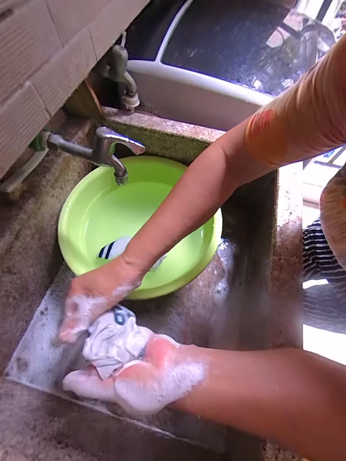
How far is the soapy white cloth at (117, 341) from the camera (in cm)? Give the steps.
Opposite edges: (85, 360), (135, 315)
Physical size ≈ 8.3 cm
Size in the image = √((135 − 85)² + (360 − 315)²) = 67 px
Focal length ≈ 200 px
Distance = focal length × physical size ÷ size in the image = 200 × 8.3 ÷ 67 = 24.8 cm
